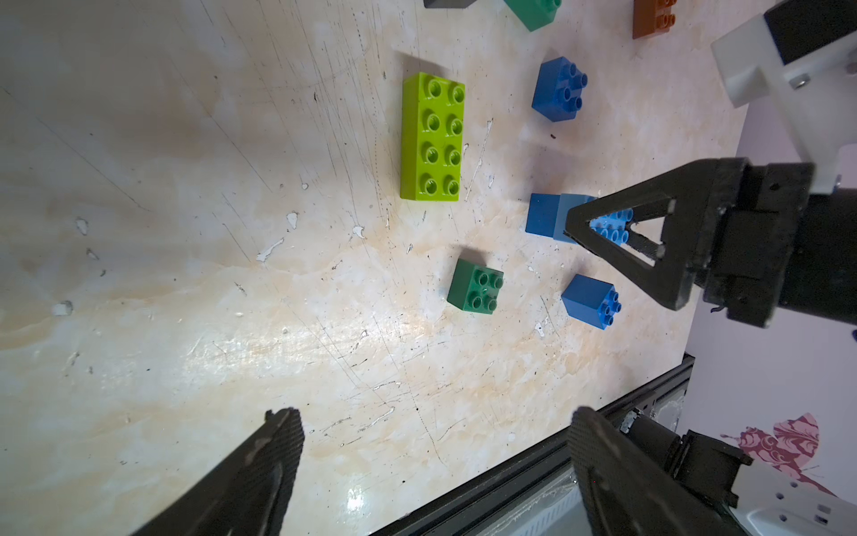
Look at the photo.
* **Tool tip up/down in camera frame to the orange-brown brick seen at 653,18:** Up
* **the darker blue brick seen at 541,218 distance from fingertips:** 191 mm
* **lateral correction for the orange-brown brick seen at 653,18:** Right by 206 mm
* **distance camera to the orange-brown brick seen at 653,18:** 277 mm
